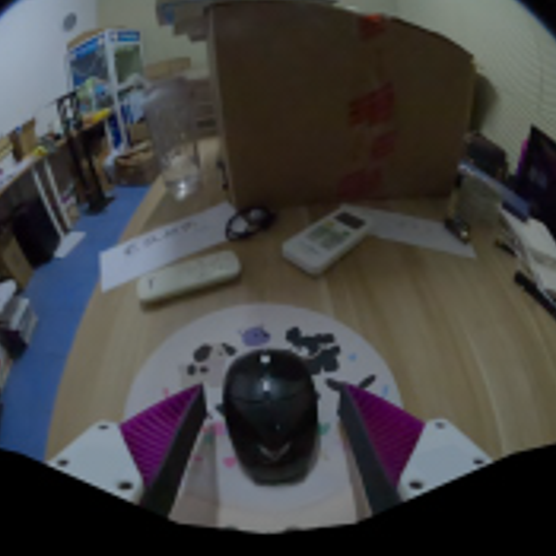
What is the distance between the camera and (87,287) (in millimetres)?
1348

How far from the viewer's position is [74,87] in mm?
1853

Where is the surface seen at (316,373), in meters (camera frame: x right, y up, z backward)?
(0.032, -0.080, -0.222)

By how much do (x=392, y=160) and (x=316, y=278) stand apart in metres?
0.239

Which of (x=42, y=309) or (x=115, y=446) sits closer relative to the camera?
(x=115, y=446)

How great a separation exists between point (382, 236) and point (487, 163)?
166.7 centimetres

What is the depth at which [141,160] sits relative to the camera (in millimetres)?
2141

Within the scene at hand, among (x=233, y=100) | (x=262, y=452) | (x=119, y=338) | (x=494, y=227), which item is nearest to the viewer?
(x=262, y=452)

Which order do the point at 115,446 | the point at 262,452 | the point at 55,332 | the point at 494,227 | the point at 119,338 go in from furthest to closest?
the point at 55,332, the point at 494,227, the point at 119,338, the point at 262,452, the point at 115,446

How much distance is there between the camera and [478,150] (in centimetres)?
124.9

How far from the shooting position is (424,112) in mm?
321

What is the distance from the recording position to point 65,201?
71.95 inches

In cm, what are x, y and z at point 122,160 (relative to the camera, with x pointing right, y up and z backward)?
(-148.2, 114.1, -219.0)

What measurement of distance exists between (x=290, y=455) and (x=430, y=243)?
0.331 meters

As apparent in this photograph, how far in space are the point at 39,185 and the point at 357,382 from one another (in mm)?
2272

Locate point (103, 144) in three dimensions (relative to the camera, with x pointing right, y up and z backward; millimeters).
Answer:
(-1816, 1418, -2232)

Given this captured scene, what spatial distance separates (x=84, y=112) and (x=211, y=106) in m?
2.556

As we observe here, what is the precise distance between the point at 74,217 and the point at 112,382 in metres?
2.477

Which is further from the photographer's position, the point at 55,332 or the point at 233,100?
the point at 55,332

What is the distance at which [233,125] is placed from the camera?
313mm

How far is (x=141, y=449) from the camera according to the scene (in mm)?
81

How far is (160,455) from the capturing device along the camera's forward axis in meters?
0.081

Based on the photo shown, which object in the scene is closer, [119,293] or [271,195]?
[119,293]
